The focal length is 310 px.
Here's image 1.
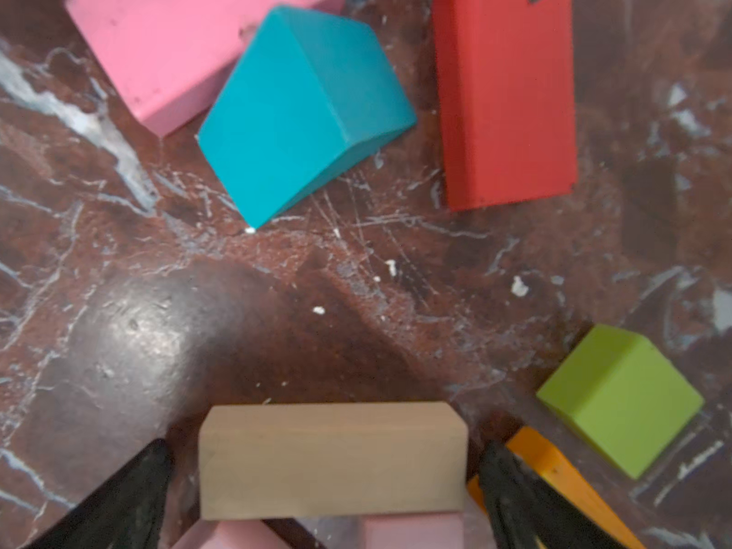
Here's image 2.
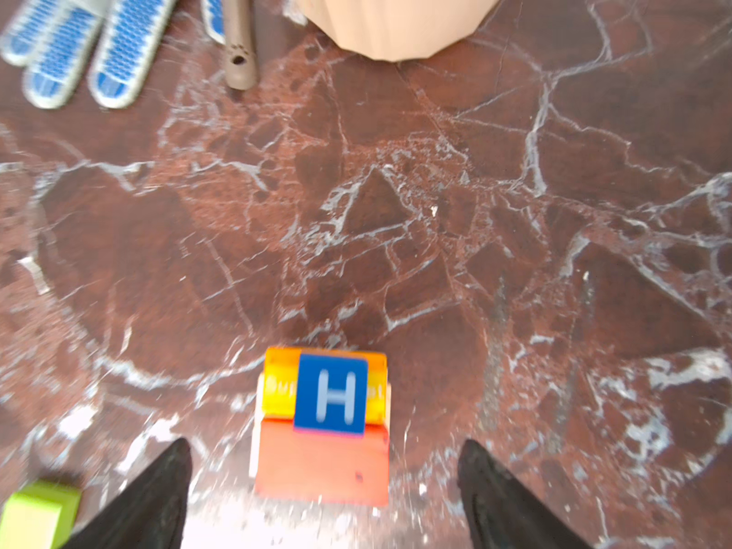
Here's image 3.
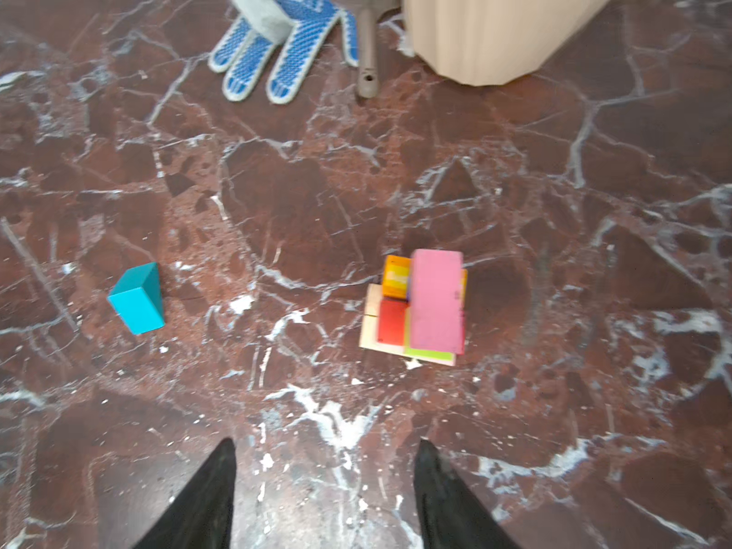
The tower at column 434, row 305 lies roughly 12.9 centimeters from the fingertips.
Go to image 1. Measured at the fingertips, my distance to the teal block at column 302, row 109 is 8.8 centimeters.
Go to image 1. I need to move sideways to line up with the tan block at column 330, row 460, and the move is 0.3 centimeters to the right.
